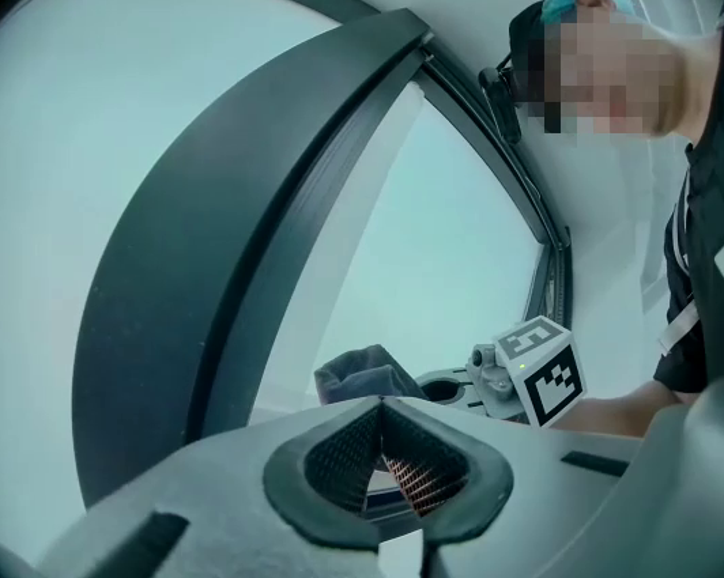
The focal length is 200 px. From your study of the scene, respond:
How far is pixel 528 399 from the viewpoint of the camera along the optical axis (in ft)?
0.36

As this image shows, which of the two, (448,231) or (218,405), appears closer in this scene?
(218,405)

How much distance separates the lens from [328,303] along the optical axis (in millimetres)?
340

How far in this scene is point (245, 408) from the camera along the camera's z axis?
0.401 ft

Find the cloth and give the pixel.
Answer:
[359, 373]

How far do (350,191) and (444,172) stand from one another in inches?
10.14

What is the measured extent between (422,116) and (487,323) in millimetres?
584

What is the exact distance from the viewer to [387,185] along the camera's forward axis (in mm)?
369

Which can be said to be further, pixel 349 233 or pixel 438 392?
pixel 349 233

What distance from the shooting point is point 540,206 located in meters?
0.49

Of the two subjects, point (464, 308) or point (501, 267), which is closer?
point (464, 308)

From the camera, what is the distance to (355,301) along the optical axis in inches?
14.24

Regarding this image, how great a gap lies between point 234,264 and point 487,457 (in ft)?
0.47

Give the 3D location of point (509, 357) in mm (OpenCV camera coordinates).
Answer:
(124, 57, 143)

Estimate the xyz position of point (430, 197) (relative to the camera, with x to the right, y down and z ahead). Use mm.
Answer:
(148, -202, 417)

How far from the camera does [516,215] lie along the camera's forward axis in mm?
592

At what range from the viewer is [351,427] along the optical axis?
76 millimetres

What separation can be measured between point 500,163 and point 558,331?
22.47 inches
